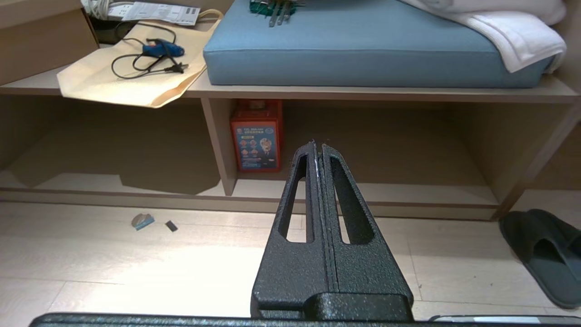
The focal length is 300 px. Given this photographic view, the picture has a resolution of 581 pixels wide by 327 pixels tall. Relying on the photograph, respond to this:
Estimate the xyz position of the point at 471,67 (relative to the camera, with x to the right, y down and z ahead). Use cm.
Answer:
(37.3, -20.1, 60.9)

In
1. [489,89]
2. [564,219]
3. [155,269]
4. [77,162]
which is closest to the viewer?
[489,89]

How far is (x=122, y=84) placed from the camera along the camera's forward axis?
0.664 meters

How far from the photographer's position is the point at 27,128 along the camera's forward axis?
106.3 cm

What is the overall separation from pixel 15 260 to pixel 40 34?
0.624m

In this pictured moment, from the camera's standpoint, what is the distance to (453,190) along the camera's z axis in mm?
888

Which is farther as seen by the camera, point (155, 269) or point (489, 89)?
point (155, 269)

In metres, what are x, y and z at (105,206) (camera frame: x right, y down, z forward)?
(-0.610, 0.137, 0.959)

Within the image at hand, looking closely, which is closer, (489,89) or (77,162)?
(489,89)

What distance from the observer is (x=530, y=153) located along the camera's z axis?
0.732 meters

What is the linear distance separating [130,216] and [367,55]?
836 millimetres

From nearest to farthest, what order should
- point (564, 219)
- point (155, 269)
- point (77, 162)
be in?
point (155, 269) < point (564, 219) < point (77, 162)

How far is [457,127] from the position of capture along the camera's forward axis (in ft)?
3.566

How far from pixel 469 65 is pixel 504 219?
52.6 centimetres

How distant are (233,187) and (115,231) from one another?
383 mm

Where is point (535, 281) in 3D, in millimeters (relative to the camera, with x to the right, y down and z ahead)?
(633, 303, 759)

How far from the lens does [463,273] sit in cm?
77.9

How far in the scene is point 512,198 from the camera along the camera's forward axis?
2.683 feet

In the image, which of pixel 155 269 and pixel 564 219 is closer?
pixel 155 269

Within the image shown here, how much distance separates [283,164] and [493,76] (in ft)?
1.994

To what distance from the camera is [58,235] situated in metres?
0.884

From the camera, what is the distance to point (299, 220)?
880mm

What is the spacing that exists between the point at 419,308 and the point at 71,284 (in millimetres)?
901
